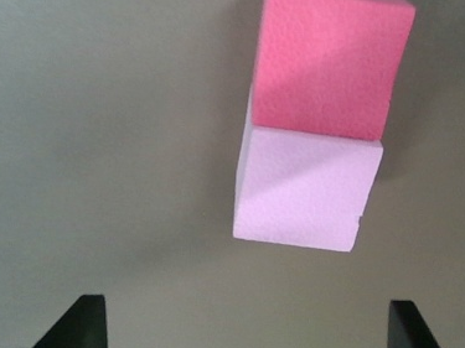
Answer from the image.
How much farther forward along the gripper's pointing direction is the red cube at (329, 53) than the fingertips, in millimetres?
40mm along the approach axis.

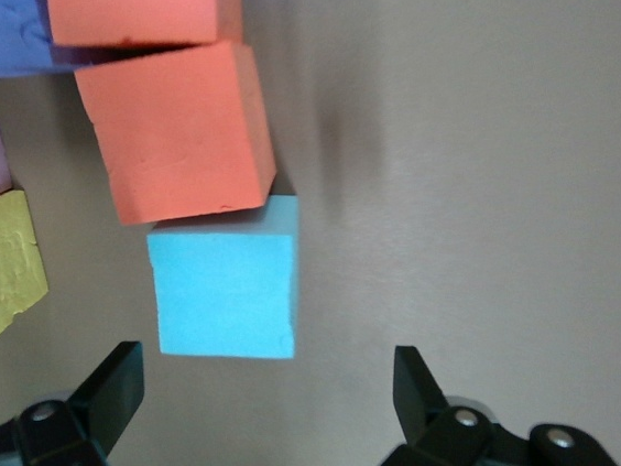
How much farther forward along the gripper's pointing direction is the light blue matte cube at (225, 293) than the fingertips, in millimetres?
10mm along the approach axis.

